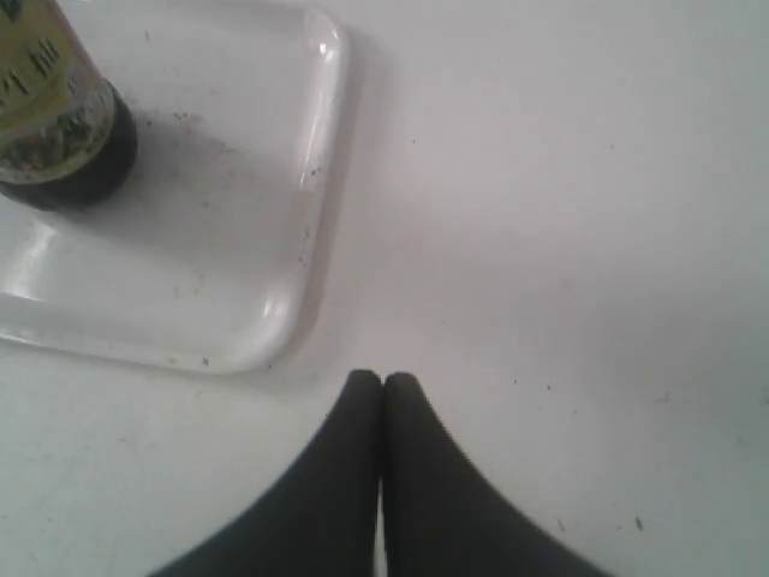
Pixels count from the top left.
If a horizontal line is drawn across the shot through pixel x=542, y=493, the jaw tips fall above it.
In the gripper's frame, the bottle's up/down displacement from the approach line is 3.9 cm up.
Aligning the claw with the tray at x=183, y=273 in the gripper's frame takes 9.0 cm to the left and 2.9 cm down.
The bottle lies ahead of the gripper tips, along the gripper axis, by 13.6 cm.
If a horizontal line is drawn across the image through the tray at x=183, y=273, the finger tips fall below it.
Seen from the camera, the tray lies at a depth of 27.4 cm.
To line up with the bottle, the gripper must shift left.
